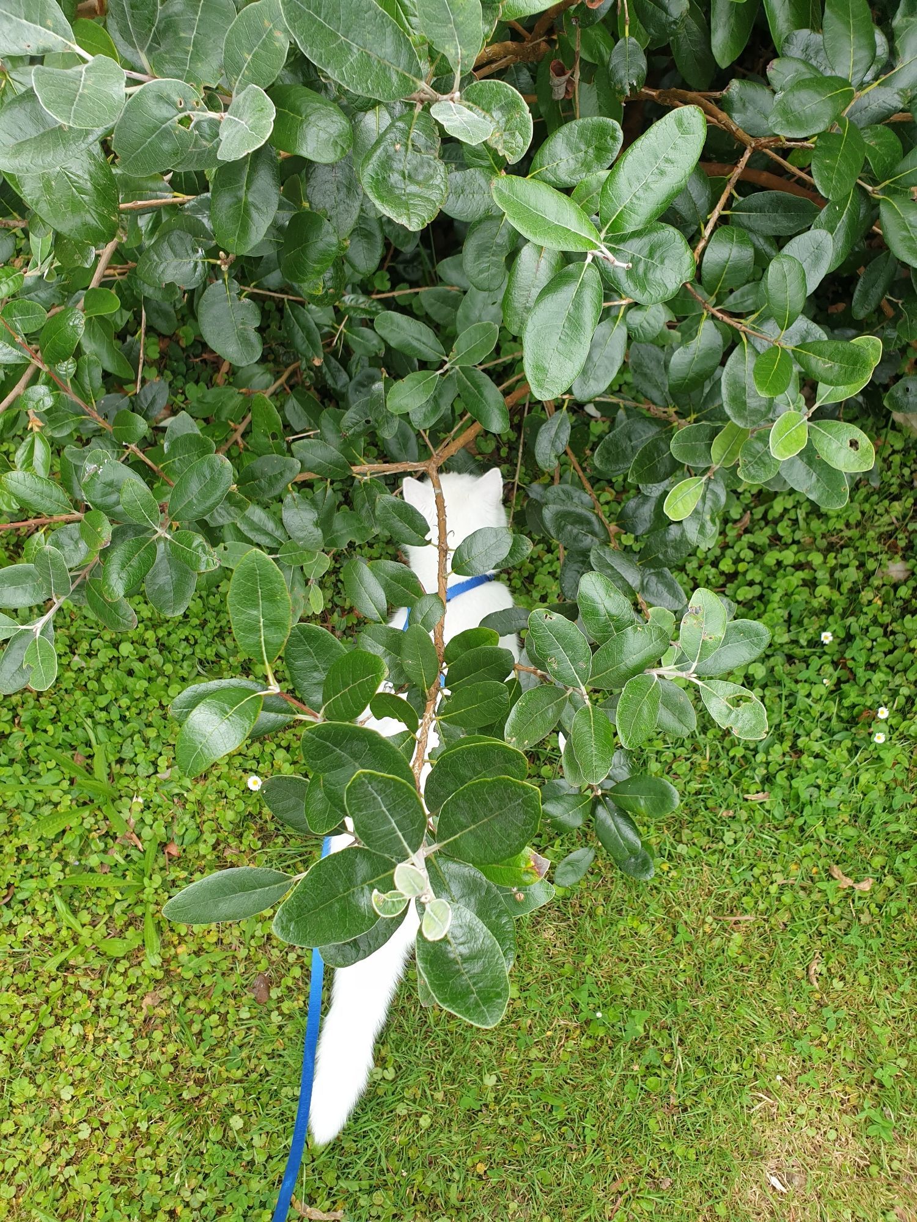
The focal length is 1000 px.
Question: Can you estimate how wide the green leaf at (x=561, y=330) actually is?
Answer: 0.032 m

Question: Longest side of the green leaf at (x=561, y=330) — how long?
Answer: 0.068 m

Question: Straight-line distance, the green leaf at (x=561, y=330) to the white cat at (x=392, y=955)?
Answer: 0.618 m

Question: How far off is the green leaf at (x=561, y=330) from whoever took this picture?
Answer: 0.482 m

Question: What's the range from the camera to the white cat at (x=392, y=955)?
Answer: 0.898 m

